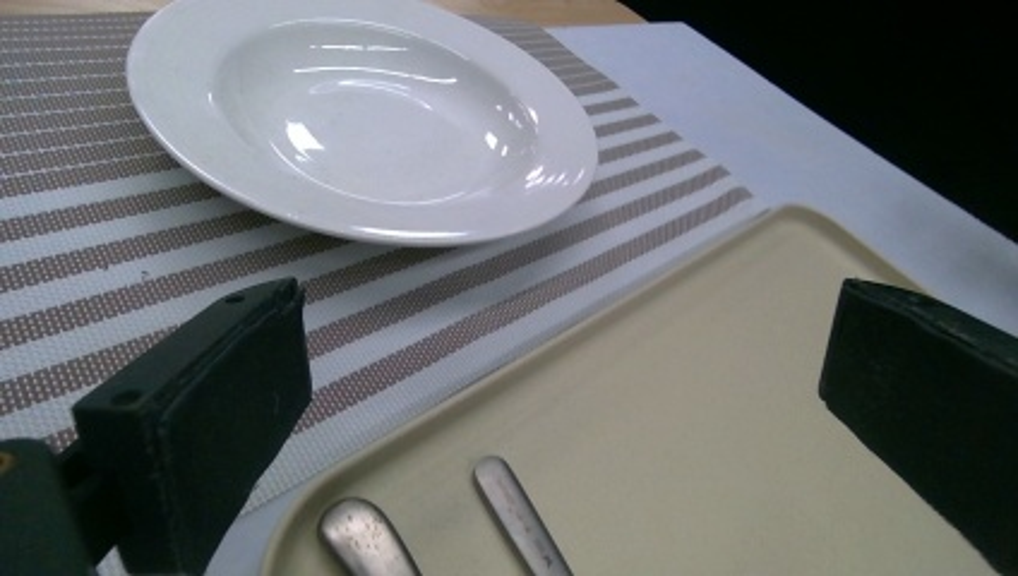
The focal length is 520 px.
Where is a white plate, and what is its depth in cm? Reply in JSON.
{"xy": [358, 114], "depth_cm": 27.7}
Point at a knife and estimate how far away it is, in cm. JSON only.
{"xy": [510, 505], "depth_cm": 16.8}
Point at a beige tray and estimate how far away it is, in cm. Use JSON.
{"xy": [695, 471], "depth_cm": 19.9}
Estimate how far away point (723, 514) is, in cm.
19.1
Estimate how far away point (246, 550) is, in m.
0.141
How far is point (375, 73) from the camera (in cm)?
30.0
